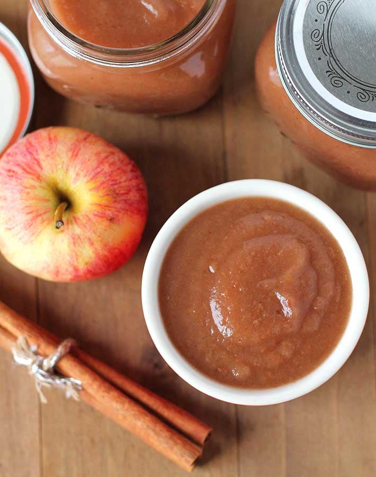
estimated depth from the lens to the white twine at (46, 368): 44.3 cm
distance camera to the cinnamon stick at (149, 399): 44.2 cm
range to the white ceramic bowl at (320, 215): 40.6 cm
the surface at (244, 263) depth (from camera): 39.8 cm
